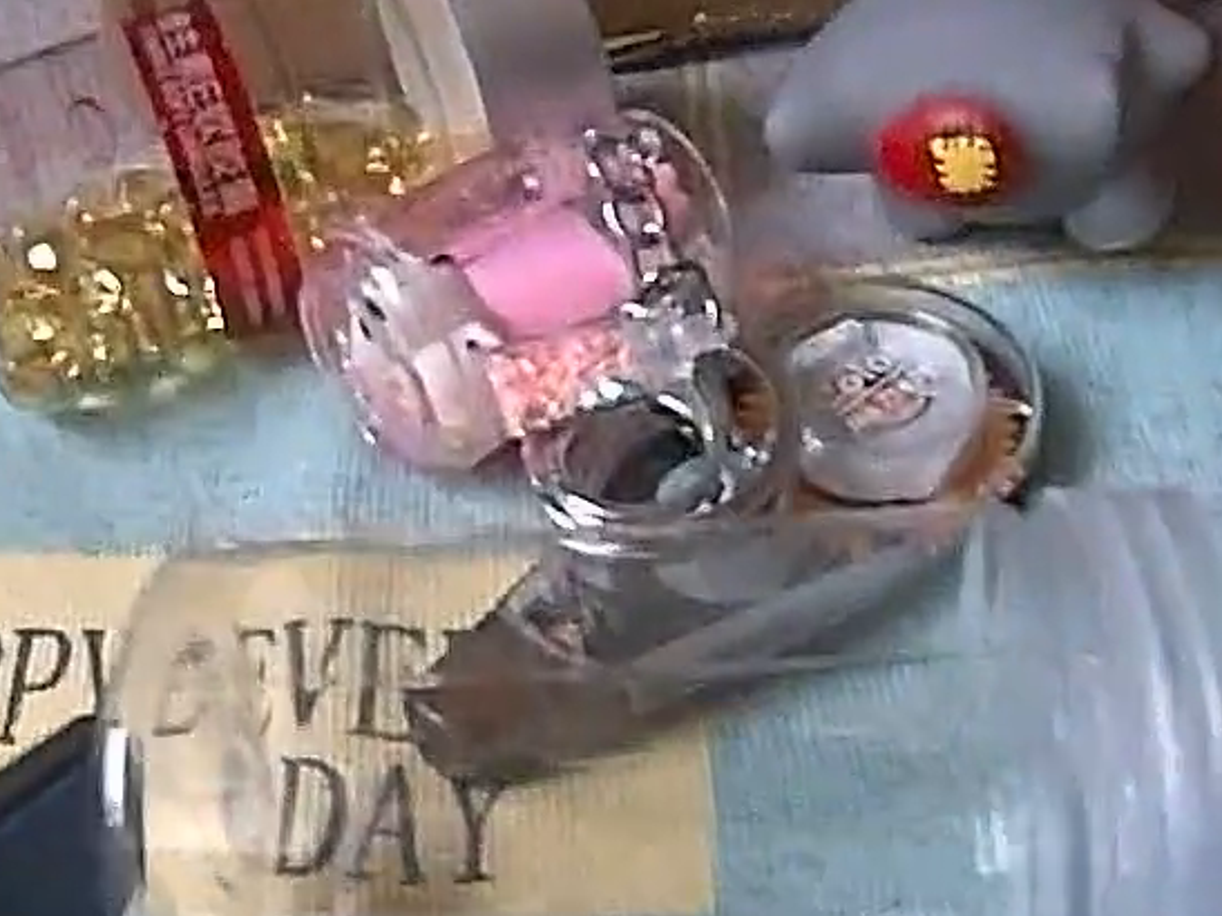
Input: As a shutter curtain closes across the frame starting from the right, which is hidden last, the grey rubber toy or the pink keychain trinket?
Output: The pink keychain trinket
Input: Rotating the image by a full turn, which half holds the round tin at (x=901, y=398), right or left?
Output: Right
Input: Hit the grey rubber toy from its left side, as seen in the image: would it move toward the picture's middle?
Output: No
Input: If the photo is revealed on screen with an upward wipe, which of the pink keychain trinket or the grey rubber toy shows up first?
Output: The pink keychain trinket
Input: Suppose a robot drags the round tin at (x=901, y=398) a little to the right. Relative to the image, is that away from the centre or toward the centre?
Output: Away from the centre
